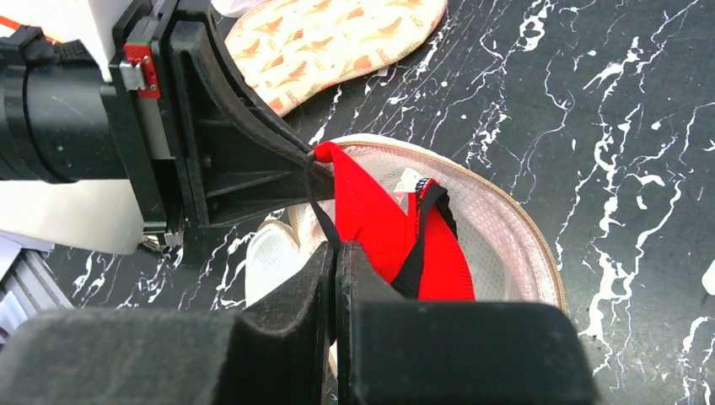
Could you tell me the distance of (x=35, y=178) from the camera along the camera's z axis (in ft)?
0.52

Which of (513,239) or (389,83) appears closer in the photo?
(513,239)

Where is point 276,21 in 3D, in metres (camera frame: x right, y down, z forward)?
(-0.111, -0.250, 0.492)

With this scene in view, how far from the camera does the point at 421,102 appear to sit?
1.281ft

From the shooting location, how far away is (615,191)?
0.29 m

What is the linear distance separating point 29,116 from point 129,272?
407mm

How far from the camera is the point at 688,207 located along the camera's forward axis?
10.37 inches

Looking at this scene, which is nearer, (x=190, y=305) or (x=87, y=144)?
(x=87, y=144)

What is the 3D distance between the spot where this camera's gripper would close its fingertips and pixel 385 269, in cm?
2.2

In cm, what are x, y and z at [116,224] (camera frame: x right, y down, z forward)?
(-26.6, 2.0, 40.0)

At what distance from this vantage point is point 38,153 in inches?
5.84

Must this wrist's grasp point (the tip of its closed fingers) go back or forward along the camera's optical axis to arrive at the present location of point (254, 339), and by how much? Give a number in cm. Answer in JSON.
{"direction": "back", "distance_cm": 10.7}

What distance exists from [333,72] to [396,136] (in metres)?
0.11

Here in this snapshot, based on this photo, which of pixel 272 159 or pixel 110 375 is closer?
pixel 110 375

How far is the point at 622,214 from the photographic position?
27.9 cm

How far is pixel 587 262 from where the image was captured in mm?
277

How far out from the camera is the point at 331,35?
1.428 feet

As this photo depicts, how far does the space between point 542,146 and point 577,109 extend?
45 mm

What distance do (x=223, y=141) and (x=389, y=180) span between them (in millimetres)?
82

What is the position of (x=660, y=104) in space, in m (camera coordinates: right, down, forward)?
(0.247, -0.083, 0.295)

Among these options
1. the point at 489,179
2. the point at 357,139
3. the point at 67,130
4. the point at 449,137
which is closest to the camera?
the point at 67,130

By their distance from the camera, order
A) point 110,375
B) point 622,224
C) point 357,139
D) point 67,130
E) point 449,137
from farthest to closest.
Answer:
point 449,137 > point 622,224 > point 357,139 > point 67,130 > point 110,375

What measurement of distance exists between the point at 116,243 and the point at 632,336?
0.49 metres

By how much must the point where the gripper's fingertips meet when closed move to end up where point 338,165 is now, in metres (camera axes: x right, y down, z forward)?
(-0.002, -0.037, 0.034)

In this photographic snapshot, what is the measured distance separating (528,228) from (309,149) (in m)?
0.12

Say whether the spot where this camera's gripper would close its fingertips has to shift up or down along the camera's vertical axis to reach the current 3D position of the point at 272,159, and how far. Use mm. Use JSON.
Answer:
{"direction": "up", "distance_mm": 42}

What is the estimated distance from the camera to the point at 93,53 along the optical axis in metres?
0.12
